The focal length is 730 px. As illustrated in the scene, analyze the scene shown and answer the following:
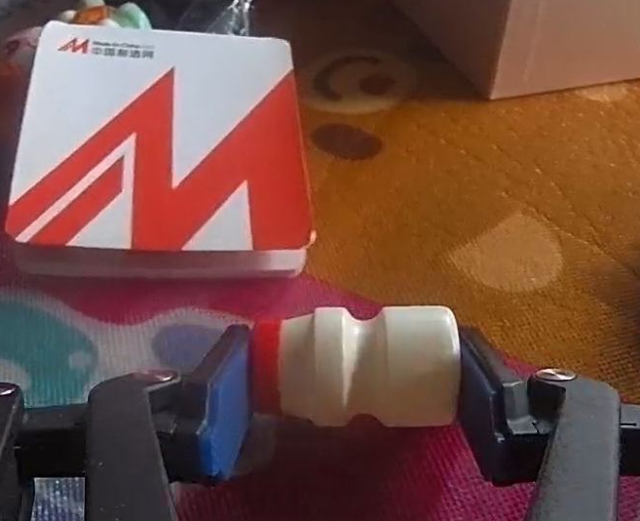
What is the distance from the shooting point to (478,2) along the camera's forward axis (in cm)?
25.6

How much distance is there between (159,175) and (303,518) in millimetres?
98

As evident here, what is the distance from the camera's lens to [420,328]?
13.8 cm

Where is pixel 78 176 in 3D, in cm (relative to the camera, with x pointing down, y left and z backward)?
(-2.1, 6.5, -18.7)

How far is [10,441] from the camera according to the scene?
0.09 metres

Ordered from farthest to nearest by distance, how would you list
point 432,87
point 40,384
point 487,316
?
point 432,87 > point 487,316 > point 40,384

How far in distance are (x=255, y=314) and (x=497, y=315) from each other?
6.4cm

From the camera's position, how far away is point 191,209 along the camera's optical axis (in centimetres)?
19.0

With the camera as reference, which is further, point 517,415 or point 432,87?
point 432,87

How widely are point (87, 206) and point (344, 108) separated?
111 mm

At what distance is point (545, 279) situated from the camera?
202 mm

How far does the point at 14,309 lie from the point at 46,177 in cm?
3.7

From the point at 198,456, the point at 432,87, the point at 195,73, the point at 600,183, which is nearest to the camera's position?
the point at 198,456

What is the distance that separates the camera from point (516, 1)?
0.24m

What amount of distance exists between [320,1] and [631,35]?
14.3cm

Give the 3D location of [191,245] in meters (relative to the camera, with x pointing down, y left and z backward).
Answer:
(-0.004, 0.033, -0.184)

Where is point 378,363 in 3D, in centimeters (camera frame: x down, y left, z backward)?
(2.0, -1.1, -13.7)

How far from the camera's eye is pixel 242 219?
0.629ft

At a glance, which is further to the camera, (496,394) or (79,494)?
(79,494)

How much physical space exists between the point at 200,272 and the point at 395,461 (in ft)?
0.23

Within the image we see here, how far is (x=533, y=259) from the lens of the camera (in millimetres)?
208

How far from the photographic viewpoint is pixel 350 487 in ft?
0.51
